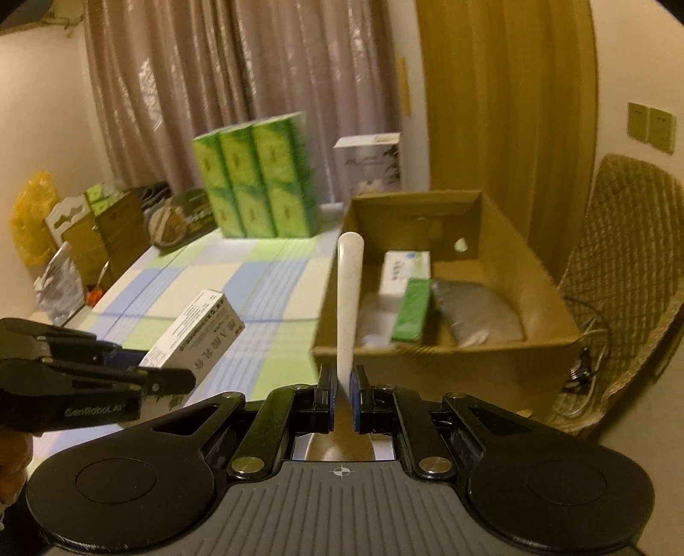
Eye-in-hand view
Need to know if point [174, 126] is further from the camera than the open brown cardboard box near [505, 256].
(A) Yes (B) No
(A) Yes
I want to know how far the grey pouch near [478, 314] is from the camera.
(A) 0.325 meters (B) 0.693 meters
(A) 0.325 meters
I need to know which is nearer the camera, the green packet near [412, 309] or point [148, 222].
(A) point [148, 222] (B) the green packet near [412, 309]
(B) the green packet near [412, 309]
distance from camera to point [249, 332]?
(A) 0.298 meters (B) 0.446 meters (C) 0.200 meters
(B) 0.446 meters
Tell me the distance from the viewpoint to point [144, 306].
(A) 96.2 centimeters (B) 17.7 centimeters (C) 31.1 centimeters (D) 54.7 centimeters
(D) 54.7 centimeters
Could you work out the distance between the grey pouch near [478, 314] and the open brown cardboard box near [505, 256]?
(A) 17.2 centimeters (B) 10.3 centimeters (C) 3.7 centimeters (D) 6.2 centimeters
(B) 10.3 centimeters
